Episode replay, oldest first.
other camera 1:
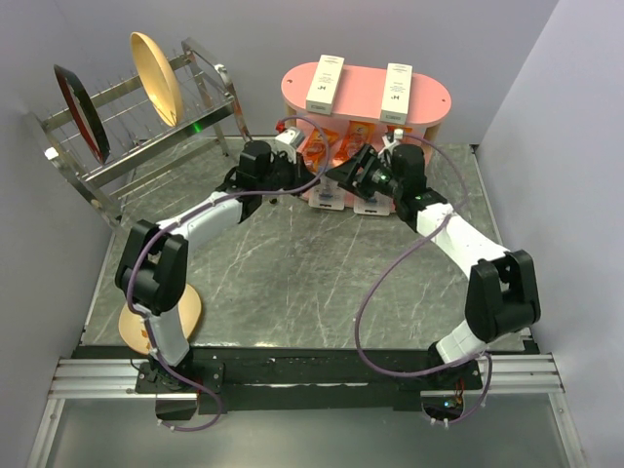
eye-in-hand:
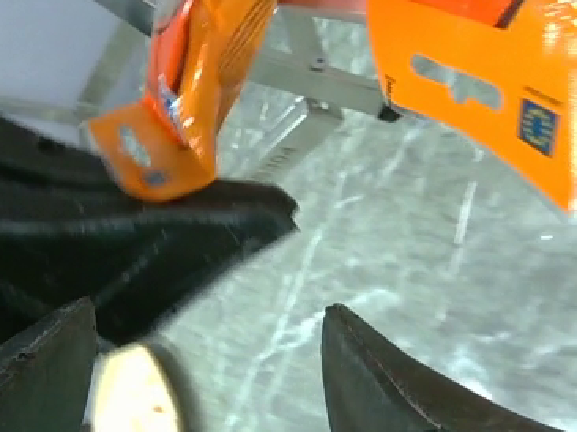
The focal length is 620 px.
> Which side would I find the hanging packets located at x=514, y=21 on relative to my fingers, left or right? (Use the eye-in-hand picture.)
Right
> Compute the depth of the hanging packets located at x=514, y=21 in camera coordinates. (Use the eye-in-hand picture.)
About 102 mm
